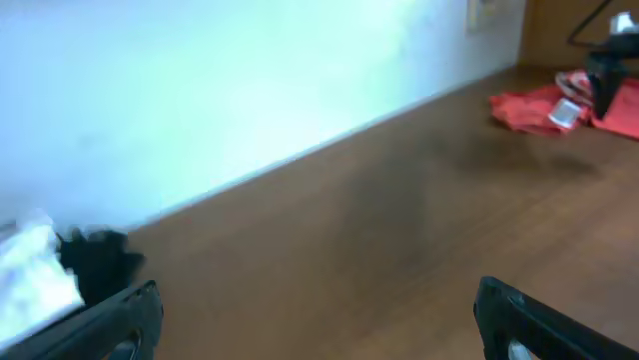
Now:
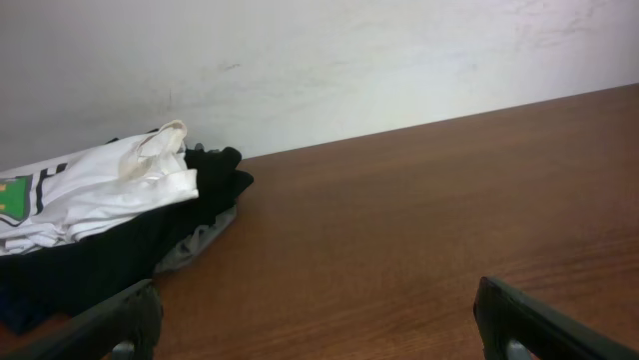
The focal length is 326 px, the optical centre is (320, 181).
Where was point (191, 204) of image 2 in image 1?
[77, 311]
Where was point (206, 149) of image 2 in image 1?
[85, 235]
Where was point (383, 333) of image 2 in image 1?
out of view
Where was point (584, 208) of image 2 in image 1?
[436, 210]
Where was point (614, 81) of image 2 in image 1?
[444, 86]
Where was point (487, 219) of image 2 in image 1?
[368, 239]
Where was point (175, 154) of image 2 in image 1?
[47, 257]
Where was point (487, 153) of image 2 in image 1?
[361, 173]
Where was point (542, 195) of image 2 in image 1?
[406, 205]
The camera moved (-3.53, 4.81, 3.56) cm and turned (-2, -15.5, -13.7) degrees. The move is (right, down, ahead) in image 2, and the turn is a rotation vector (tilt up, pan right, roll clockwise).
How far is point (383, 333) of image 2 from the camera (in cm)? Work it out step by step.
Match in image 1: out of view, so can't triangulate
Depth ≈ 27.5 cm
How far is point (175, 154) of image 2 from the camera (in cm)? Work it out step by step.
Match in image 1: (47, 257)
Lens distortion: small
Without the rotation = (47, 257) rotated by (2, 15.5, 13.7) degrees = (165, 188)
Disparity in y = 188 - 154 = 34 px
Pixels from centre = 188 - 181 = 7 px
Depth = (focal length · move down - pixels from centre · move ahead) / disparity = (326 · 4.81 - 7 · 3.56) / 34 = (1568.06 - 24.92) / 34 = 1543.14 / 34 = 45.4 cm
